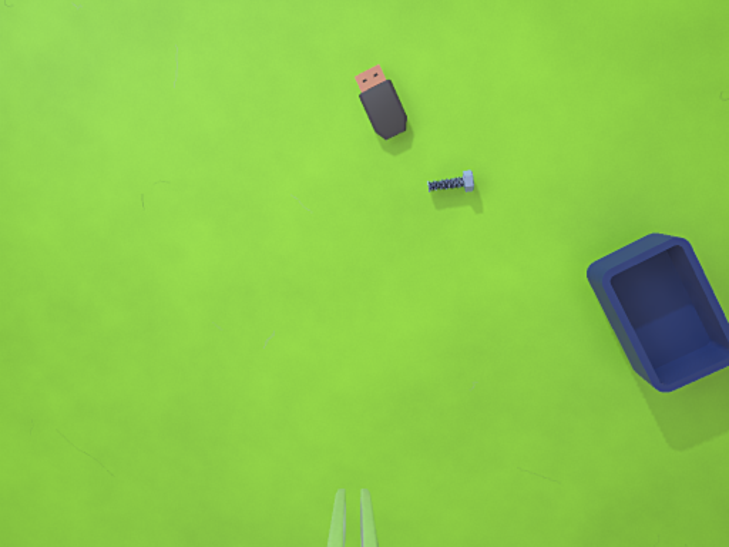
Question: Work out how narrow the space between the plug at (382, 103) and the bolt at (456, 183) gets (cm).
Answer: approx. 2.8 cm

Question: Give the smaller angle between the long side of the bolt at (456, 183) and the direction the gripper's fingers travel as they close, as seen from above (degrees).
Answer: approx. 8°

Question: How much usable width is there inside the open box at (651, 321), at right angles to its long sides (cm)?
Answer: approx. 3.7 cm

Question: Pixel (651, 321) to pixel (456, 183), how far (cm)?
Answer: approx. 12.6 cm

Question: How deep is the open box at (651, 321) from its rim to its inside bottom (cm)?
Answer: approx. 2.1 cm

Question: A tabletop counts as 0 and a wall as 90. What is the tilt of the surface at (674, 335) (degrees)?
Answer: approx. 0°

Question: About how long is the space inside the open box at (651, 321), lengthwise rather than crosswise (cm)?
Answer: approx. 6.2 cm

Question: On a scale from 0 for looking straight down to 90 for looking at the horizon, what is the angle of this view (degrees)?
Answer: approx. 10°

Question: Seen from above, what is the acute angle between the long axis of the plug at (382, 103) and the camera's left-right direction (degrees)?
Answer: approx. 65°

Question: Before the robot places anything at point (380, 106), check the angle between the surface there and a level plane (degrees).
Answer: approx. 0°

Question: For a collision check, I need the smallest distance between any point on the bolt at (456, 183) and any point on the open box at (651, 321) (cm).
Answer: approx. 7.4 cm

